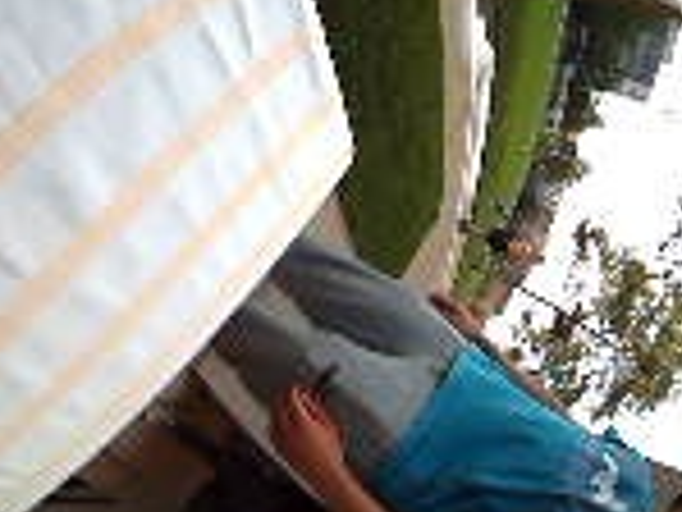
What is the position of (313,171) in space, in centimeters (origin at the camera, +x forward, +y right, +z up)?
(28.2, -2.2, 6.8)

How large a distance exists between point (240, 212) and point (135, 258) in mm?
79

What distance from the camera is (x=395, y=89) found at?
192.5 centimetres

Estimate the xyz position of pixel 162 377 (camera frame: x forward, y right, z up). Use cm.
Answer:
(26.2, -13.5, -10.7)

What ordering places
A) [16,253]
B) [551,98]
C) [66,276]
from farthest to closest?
[551,98]
[66,276]
[16,253]

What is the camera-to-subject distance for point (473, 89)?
343.2 cm

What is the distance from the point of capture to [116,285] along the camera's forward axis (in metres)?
0.176

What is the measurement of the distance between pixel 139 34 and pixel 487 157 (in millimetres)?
6179

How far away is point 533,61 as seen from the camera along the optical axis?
4.528 metres

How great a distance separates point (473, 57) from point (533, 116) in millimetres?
3454

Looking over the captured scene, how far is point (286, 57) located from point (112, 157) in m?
0.124

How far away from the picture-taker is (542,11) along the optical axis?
12.889 ft

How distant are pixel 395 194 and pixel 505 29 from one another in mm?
2905

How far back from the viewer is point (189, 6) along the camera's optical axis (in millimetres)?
118

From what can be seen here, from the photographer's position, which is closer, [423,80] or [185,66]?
[185,66]

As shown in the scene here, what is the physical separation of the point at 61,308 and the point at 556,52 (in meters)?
6.821

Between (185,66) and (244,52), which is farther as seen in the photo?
(244,52)

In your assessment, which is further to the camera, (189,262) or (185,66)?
(189,262)

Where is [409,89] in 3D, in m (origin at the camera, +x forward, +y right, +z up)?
(2.082, 0.490, 1.031)

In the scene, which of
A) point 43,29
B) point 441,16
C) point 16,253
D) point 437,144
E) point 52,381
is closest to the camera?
point 43,29

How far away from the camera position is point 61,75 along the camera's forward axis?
9.1cm

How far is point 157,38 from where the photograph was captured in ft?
0.378

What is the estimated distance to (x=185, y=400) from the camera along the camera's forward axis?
187.2 cm
